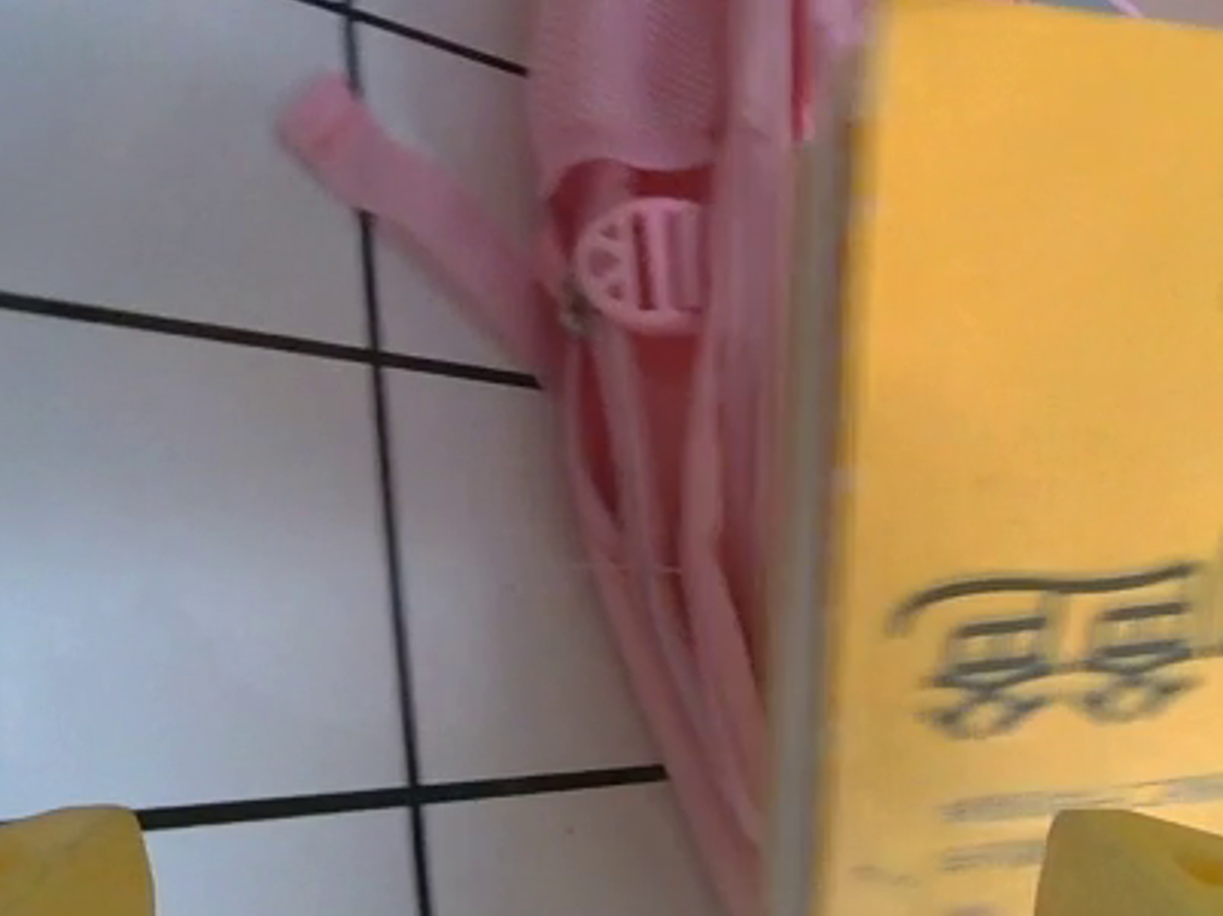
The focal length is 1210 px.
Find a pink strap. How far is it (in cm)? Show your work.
Location: (378, 174)
Opposite edges: (298, 95), (553, 336)
Span in pixels = √((553 - 298)² + (336 - 95)²) = 351 px
Real span ≈ 8.7 cm
Depth = focal length · real span / span in pixels = 1210 · 8.7 / 351 = 30.0 cm
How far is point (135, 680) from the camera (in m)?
0.23
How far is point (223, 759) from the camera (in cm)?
23.0
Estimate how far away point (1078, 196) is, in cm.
13.0
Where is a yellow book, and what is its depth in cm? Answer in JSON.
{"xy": [1175, 321], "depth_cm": 13.1}
